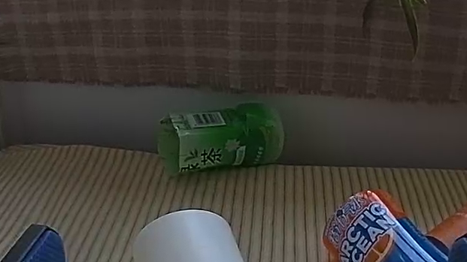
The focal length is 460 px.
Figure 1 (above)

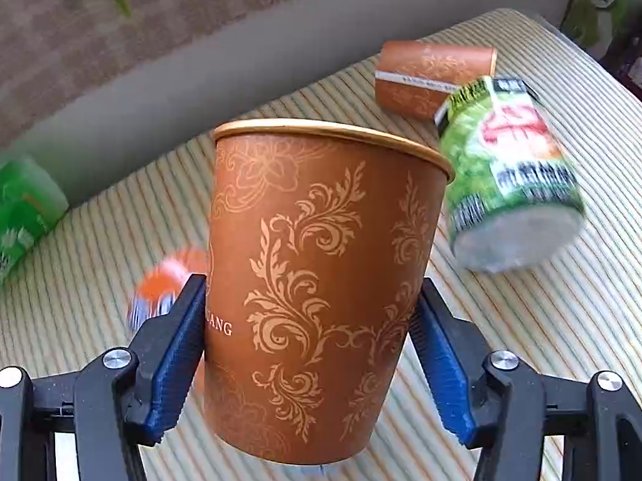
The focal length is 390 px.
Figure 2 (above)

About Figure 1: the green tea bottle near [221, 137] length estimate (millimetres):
125
